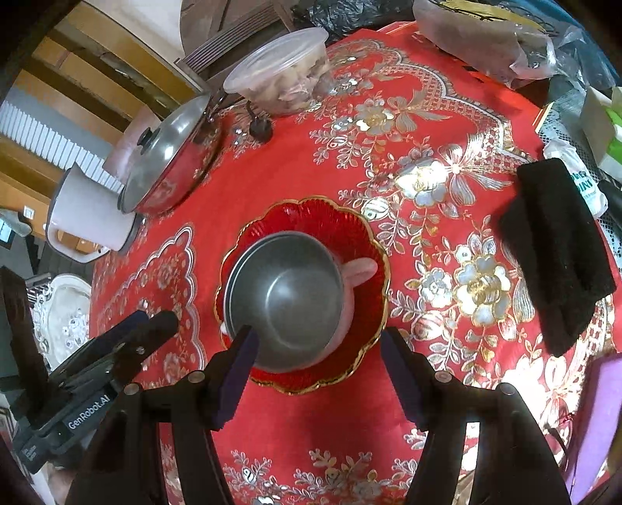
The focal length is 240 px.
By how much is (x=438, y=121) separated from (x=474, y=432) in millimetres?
293

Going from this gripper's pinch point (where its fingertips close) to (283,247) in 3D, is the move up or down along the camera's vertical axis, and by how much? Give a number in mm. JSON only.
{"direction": "up", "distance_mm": 53}

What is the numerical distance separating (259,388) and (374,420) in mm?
112

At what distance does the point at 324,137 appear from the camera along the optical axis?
0.257 m

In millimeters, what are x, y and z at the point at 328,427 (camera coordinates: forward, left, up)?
(168, -10, -135)

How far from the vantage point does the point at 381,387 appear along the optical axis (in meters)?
0.162

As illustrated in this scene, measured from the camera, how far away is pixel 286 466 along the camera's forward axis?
0.168 meters

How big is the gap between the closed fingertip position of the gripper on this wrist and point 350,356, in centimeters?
4.2

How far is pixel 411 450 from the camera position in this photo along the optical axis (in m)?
0.134

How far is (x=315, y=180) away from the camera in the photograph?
24.3 centimetres

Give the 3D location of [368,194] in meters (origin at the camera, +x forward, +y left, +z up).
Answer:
(0.207, -0.046, 0.066)

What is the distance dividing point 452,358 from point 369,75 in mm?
366

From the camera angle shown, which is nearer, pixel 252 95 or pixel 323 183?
pixel 323 183

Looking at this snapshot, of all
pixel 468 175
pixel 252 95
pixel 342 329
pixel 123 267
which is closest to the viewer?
pixel 342 329

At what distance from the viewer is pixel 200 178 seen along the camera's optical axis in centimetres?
35.4

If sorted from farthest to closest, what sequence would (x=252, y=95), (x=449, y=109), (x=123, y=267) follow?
1. (x=123, y=267)
2. (x=252, y=95)
3. (x=449, y=109)

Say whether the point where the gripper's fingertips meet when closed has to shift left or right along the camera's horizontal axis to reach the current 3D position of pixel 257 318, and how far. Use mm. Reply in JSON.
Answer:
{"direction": "left", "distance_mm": 54}

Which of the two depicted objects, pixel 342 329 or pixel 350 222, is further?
pixel 350 222

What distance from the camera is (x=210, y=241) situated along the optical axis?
290mm

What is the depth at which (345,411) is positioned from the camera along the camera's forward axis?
0.168m

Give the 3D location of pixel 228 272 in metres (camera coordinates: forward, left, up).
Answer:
(0.227, 0.089, -0.005)

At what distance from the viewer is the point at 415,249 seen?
0.594 feet

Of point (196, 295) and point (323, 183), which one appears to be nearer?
point (323, 183)

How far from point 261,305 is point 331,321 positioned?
0.219ft

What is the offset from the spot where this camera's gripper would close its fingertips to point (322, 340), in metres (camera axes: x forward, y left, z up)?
(0.052, -0.003, -0.020)

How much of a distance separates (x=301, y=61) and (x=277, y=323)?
0.302m

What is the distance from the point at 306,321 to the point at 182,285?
20.8 centimetres
